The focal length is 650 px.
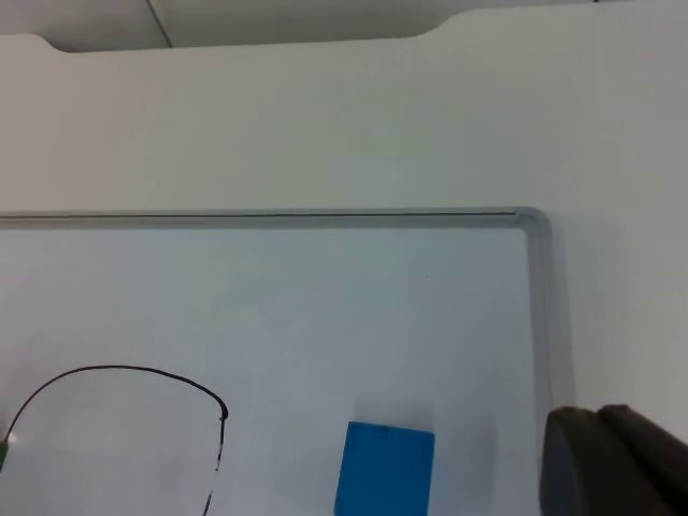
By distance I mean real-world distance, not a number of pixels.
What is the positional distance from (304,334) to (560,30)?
34.1 cm

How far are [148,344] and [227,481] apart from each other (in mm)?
117

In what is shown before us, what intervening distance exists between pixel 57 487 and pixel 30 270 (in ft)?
0.577

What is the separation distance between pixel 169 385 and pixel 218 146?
210mm

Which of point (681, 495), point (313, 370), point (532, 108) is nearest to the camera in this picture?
point (681, 495)

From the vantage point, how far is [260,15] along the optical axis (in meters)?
0.615

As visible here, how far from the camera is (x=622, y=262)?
45.1 centimetres

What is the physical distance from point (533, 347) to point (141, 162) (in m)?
0.352

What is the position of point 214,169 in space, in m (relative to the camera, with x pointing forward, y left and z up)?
(0.543, 0.106, 0.089)

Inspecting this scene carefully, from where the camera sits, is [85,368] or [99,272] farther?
[99,272]

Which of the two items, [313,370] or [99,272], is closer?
[313,370]

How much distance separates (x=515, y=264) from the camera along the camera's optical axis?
0.459 m

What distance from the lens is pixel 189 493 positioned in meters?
0.419

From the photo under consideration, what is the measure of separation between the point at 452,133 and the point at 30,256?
13.73 inches

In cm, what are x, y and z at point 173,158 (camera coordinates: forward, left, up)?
(55.5, 14.3, 10.0)

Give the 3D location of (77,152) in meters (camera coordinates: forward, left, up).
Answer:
(0.575, 0.230, 0.108)

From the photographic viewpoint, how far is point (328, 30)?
2.043ft

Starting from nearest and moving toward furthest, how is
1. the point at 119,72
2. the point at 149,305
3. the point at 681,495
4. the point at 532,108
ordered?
1. the point at 681,495
2. the point at 149,305
3. the point at 532,108
4. the point at 119,72

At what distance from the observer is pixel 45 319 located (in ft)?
1.624

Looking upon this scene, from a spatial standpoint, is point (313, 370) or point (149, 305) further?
point (149, 305)

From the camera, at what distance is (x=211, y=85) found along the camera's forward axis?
590mm

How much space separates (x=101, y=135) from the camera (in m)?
0.579

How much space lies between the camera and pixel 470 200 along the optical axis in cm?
49.3
